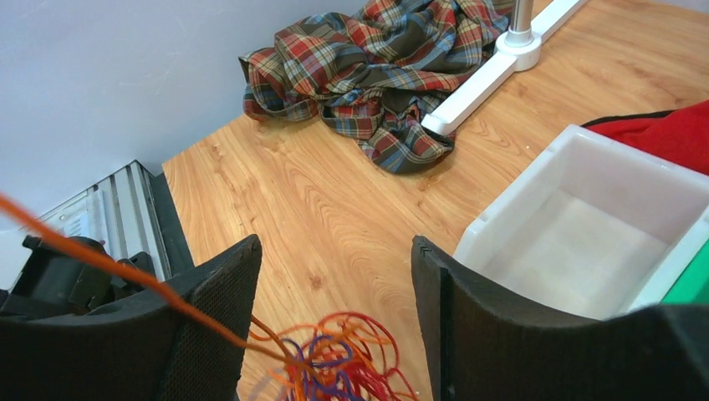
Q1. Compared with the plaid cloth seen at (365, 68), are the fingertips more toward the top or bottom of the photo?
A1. bottom

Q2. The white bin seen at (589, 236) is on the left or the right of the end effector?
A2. right

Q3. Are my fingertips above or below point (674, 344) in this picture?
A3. above

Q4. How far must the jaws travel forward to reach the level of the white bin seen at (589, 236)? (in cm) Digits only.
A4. 10.6

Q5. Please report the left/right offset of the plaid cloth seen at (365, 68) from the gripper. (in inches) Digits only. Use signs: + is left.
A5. -0.9

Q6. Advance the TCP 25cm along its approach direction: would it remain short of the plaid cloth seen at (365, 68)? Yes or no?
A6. yes

